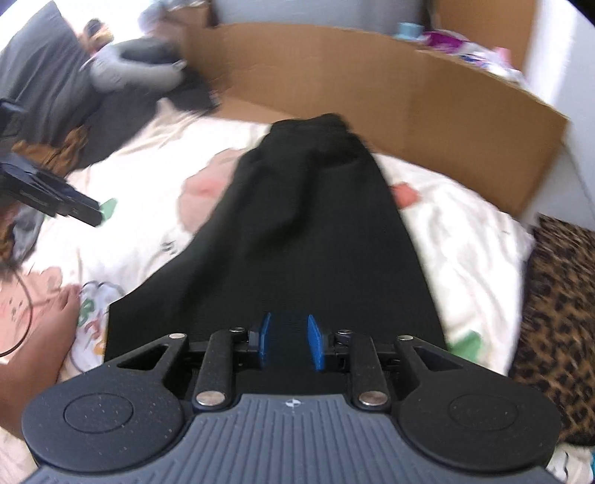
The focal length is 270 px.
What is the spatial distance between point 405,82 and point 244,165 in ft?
0.916

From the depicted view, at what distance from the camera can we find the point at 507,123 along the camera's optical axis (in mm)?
255

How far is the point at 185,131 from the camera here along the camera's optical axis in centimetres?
50.8

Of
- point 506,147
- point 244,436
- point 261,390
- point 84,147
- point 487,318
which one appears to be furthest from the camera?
point 84,147

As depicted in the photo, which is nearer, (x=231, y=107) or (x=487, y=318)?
(x=487, y=318)

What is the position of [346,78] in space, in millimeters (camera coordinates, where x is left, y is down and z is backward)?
(-93, -307, -413)

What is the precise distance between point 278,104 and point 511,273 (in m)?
0.568

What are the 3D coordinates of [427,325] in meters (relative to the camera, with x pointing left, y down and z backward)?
(-0.130, 0.070, -0.241)

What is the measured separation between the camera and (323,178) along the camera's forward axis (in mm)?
367

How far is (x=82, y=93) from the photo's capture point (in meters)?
0.465

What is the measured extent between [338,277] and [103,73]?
0.701 metres

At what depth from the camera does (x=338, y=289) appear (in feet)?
0.919

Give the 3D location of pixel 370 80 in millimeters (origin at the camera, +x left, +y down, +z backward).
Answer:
(-127, -287, -384)

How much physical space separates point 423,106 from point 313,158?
19.4 centimetres

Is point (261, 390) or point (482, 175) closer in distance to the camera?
point (261, 390)

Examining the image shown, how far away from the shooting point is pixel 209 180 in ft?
1.339

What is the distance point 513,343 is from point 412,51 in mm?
402

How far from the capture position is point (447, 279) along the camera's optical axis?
0.283 meters

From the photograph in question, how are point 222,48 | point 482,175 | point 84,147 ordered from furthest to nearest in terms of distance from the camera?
point 222,48 → point 84,147 → point 482,175

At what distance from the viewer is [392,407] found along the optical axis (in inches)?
2.10

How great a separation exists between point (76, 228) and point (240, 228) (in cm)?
31.9

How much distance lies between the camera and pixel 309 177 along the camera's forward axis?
351 mm

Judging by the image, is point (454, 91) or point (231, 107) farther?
point (231, 107)
